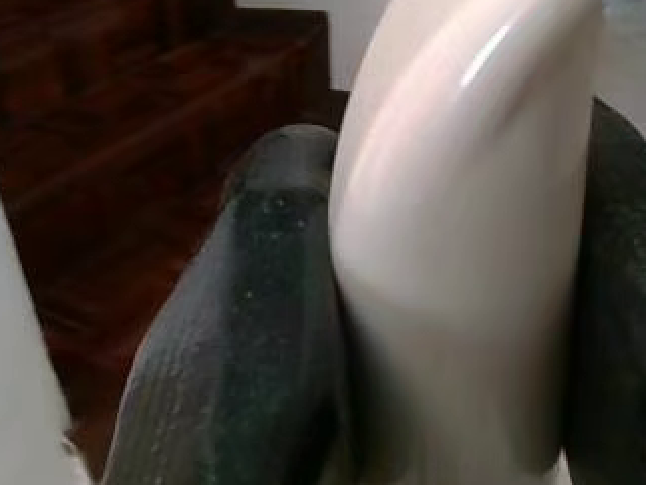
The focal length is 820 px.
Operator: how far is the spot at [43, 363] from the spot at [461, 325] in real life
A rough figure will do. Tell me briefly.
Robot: approx 36 in
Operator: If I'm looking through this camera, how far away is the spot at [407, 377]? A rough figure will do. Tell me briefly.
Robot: Roughly 3 in.
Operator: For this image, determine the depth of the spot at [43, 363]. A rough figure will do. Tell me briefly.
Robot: I'd say 35 in.
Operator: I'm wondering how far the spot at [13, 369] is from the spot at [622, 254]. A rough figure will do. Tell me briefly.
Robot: Around 35 in, point to point.
